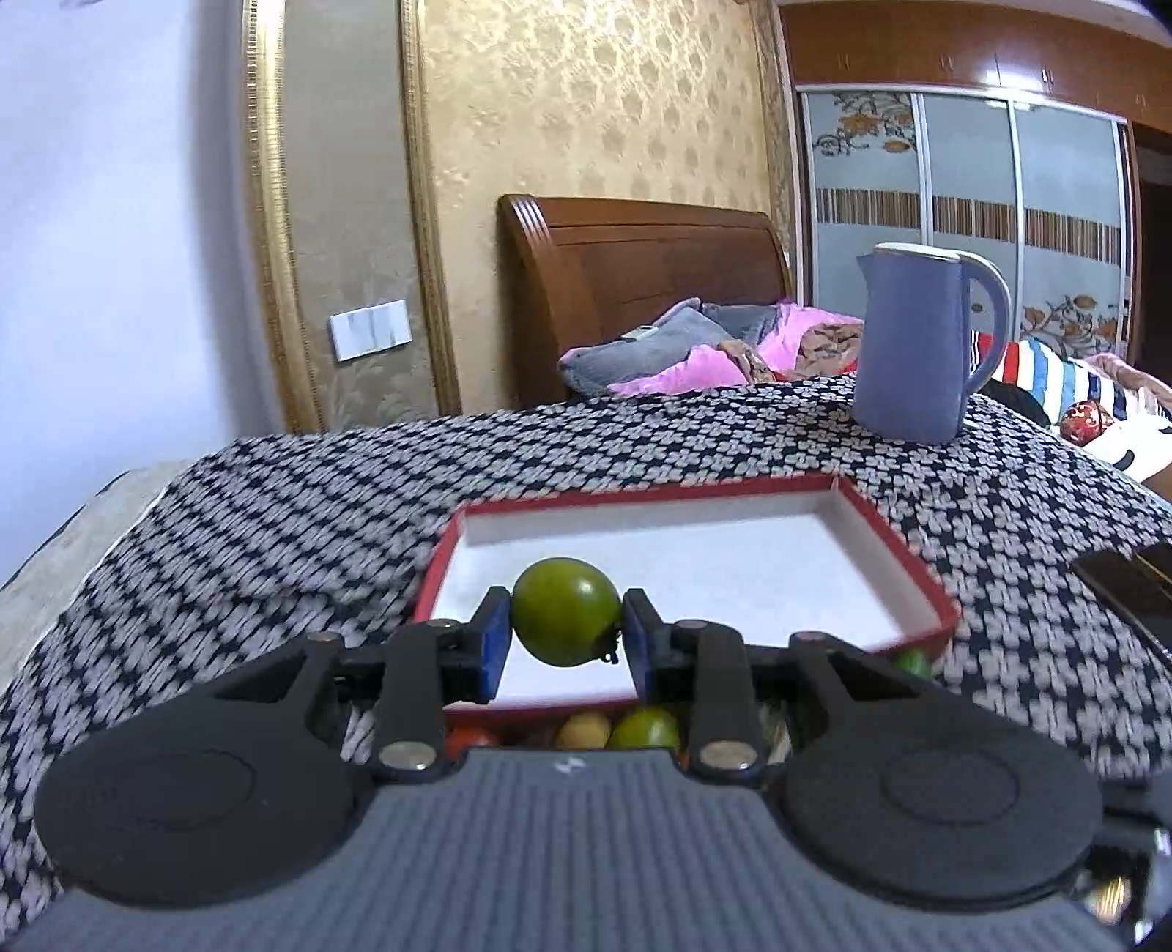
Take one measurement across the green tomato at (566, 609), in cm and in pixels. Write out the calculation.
Physical size ≈ 3.0 cm
Endpoints: (566, 557), (566, 667)
Size in pixels = 667 - 557 = 110 px
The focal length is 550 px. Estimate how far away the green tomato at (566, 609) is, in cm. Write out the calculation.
Distance from the camera = focal length * physical size / size in pixels = 550 * 3.0 / 110 = 15.0 cm
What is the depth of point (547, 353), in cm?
131.6
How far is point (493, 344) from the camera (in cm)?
131.3
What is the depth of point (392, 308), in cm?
103.8
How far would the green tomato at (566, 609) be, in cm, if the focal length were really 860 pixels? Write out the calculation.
Distance from the camera = focal length * physical size / size in pixels = 860 * 3.0 / 110 = 23.5 cm
